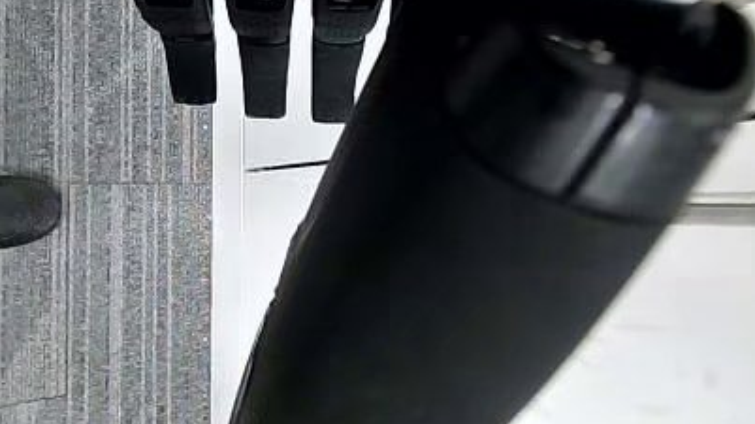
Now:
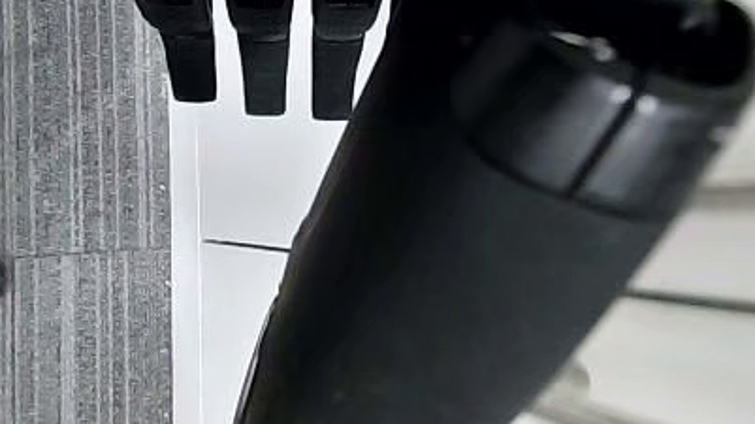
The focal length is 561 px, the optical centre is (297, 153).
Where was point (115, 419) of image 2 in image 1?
[159, 339]
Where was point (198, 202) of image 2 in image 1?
[242, 135]
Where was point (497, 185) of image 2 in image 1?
on the gripper
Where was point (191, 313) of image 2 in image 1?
[232, 242]
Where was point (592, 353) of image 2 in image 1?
hidden
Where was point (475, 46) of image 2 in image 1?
on the gripper
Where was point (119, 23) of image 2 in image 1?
out of view
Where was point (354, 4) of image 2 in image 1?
on the gripper
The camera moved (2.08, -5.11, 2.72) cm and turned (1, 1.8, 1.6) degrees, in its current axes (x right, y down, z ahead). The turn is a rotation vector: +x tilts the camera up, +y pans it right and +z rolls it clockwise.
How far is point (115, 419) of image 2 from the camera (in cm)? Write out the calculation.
Same point in image 1: (159, 339)
Lens distortion: small
Corrected for the turn = (159, 339) rotated by (-1, -1.8, -1.6) degrees = (145, 356)
Shift in y = 356 - 419 = -63 px
Pixels from centre = 356 - 153 = 203 px
Depth = (focal length * move down - pixels from centre * move ahead) / shift = (561 * (-5.11) - 203 * 2.72) / (-63) = (-2866.71 - 552.16) / (-63) = -3418.87 / (-63) = 54.3 cm
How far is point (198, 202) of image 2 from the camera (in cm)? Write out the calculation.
Same point in image 1: (242, 135)
Lens distortion: small
Corrected for the turn = (242, 135) rotated by (-1, -1.8, -1.6) degrees = (224, 147)
Shift in y = 147 - 202 = -55 px
Pixels from centre = 147 - 153 = -6 px
Depth = (focal length * move down - pixels from centre * move ahead) / shift = (561 * (-5.11) - (-6) * 2.72) / (-55) = (-2866.71 - (-16.32)) / (-55) = -2850.39 / (-55) = 51.8 cm
